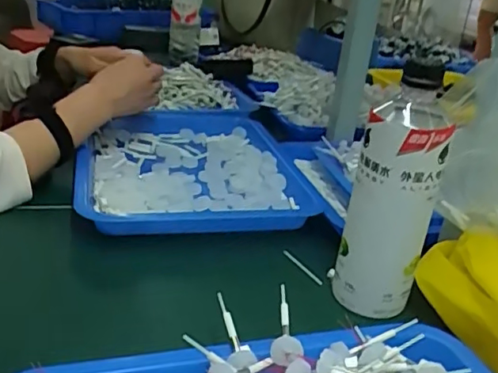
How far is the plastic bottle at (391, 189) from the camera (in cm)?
46.6
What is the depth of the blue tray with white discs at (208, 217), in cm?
70.3
